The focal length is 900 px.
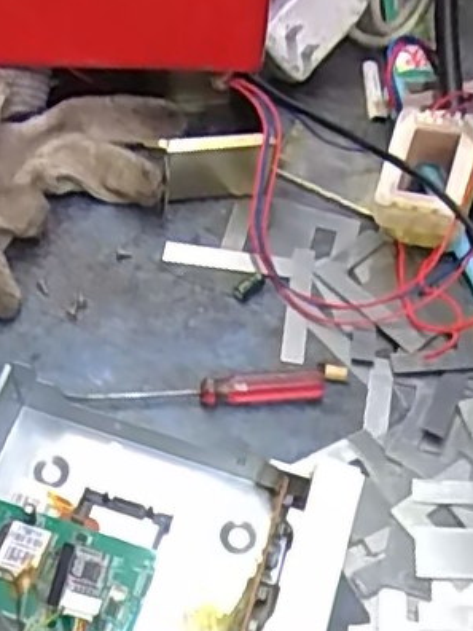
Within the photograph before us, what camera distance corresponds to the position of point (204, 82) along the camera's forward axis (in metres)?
0.48

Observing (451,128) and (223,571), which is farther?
(451,128)

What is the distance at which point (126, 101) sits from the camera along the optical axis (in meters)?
0.48

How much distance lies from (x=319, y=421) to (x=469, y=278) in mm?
113

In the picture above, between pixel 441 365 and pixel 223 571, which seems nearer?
pixel 223 571

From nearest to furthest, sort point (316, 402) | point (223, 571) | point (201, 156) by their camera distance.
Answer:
point (223, 571) → point (316, 402) → point (201, 156)

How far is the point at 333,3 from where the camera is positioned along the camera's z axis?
498 millimetres

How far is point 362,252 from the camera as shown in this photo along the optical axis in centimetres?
47.5

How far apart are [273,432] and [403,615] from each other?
3.88 inches

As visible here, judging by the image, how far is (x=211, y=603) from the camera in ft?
1.19

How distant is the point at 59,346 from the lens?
0.43m

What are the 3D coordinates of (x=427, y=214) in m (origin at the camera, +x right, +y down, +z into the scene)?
(0.092, -0.048, 0.448)

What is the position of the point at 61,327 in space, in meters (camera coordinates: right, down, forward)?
(-0.085, 0.006, 0.434)

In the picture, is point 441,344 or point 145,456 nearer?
point 145,456

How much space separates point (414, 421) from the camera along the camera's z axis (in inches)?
16.83

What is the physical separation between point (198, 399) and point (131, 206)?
0.12 metres

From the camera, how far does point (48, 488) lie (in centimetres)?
38.1

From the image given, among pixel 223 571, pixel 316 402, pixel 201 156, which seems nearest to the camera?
pixel 223 571

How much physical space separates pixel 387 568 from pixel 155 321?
0.522 feet

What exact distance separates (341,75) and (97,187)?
0.16 metres

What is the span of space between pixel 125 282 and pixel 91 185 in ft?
0.18

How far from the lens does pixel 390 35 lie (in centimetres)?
53.6

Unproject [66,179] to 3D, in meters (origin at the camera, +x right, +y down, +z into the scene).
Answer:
(-0.086, -0.068, 0.454)
